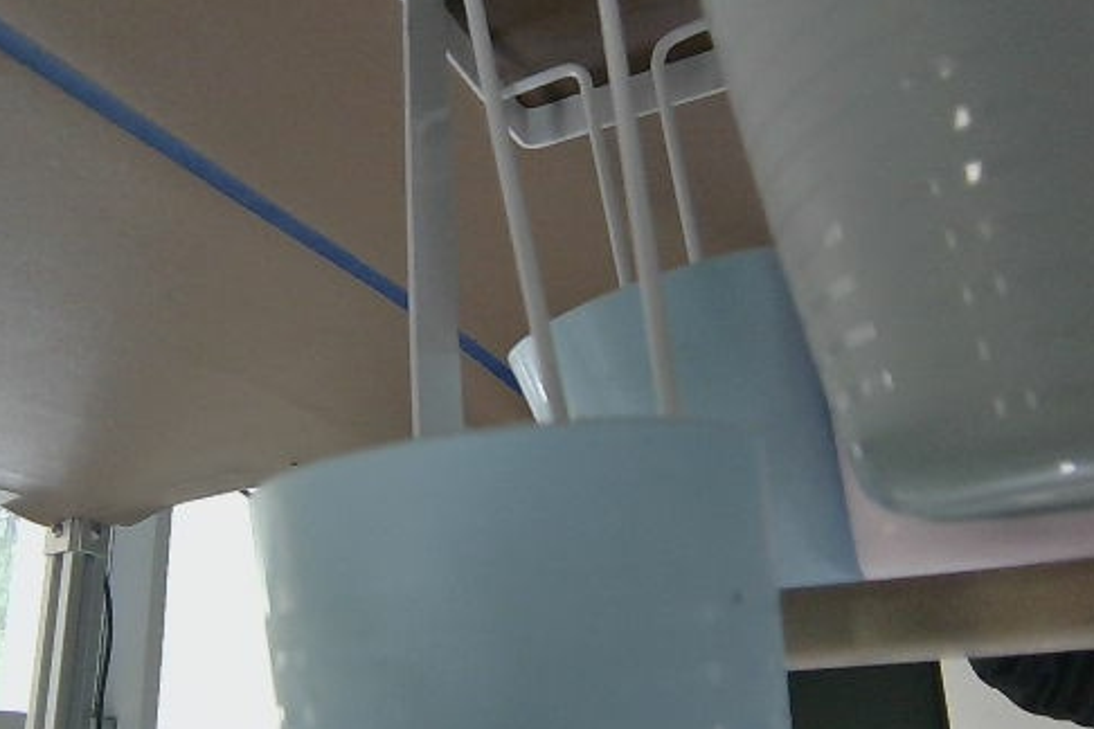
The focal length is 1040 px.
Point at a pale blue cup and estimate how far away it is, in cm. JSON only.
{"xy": [527, 642], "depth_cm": 9.8}
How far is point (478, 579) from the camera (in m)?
0.099
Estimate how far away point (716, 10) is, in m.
0.157
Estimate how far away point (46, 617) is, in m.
0.702
